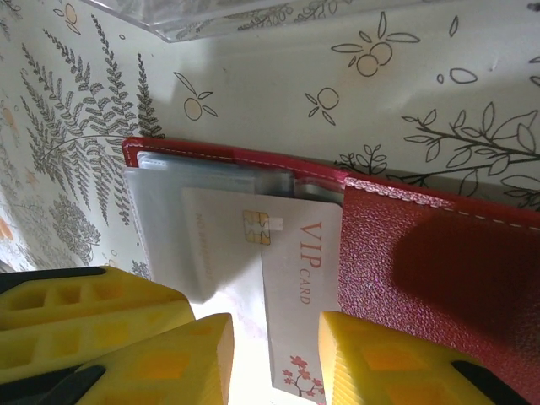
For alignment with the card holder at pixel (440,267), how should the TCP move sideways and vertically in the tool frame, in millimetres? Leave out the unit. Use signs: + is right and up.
(40, 23)
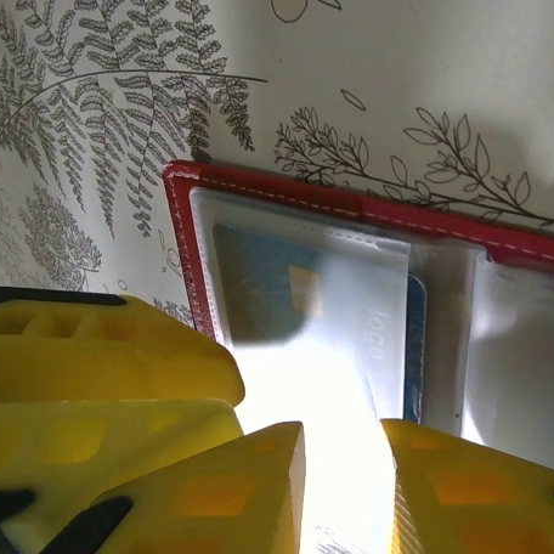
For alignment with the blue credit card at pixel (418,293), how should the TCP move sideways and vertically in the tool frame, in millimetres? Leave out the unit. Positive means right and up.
(14, 30)
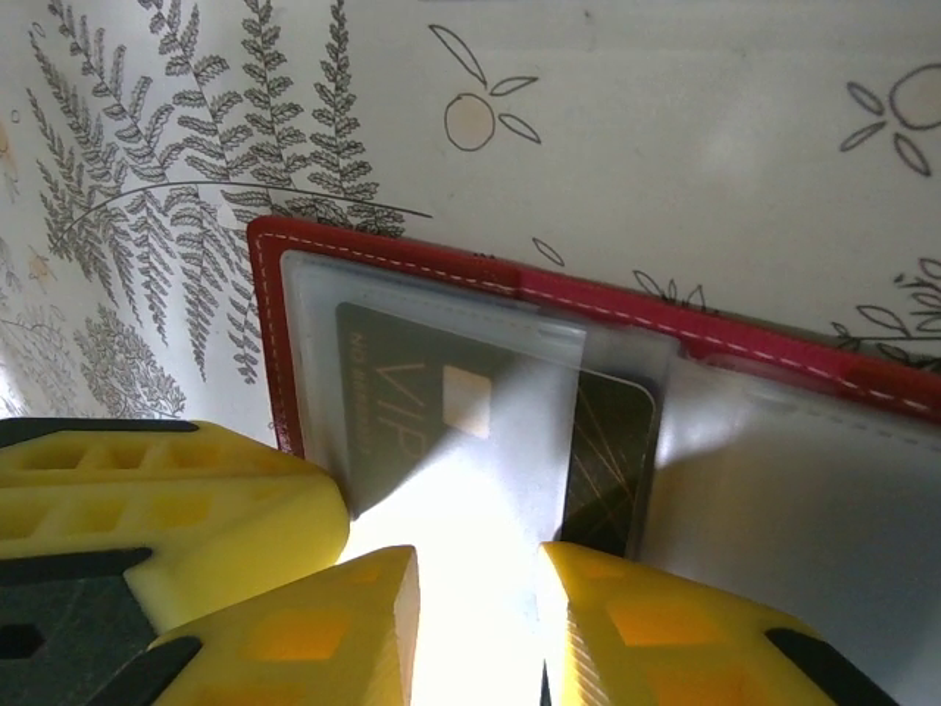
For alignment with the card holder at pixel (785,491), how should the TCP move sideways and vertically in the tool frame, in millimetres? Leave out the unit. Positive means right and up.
(37, 27)
